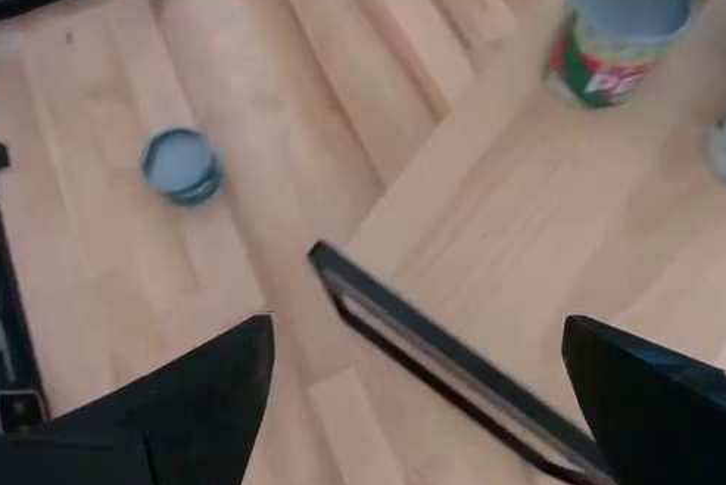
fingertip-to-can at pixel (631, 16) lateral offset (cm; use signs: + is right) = 12.3
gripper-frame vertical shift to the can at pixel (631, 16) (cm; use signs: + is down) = -8.4
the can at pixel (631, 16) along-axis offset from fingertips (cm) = 18.5
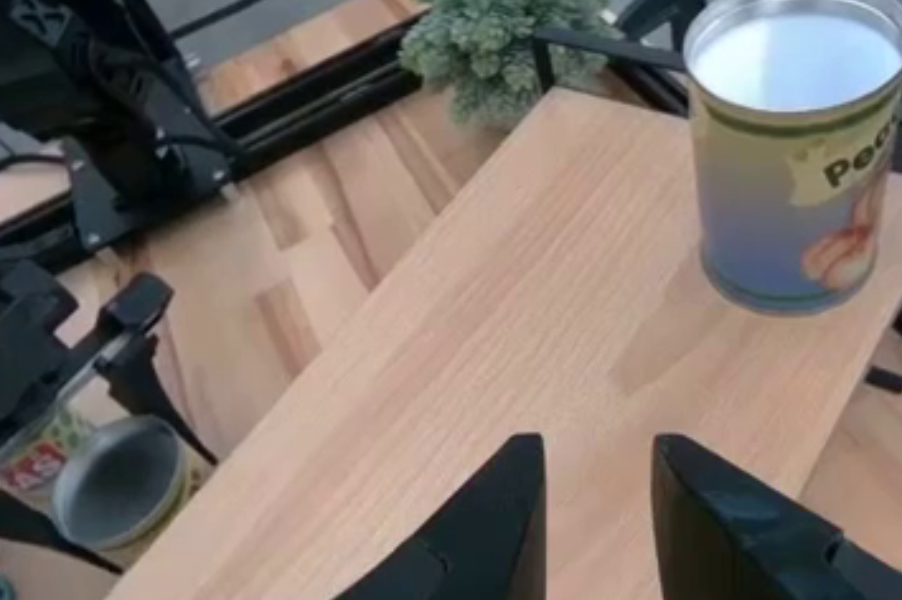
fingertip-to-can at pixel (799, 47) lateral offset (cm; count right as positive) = 7.2
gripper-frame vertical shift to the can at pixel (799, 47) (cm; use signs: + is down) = -4.6
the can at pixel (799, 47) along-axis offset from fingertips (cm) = 17.0
